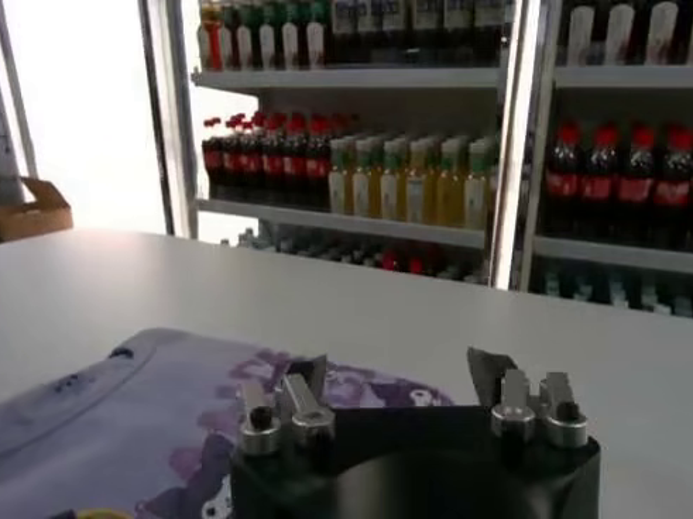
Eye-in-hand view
I need the depth offset of the spot at pixel (490, 129) relative to the spot at pixel (0, 423), please. No need to be exact. 985 millimeters
I need the depth offset of the spot at pixel (64, 92) relative to the spot at pixel (594, 176), please. No need to be exact. 1647 millimeters
I need the depth offset of the spot at pixel (511, 57) relative to the spot at pixel (397, 332), please. No need to be exact. 376 millimeters
Please tell me the depth of the spot at pixel (78, 165) as seen from the camera. No need to be exact. 2700 millimeters
Estimate, in the real 3D scene, the distance from the spot at pixel (397, 332) to the spot at pixel (511, 57). No need to be exact. 642 millimeters
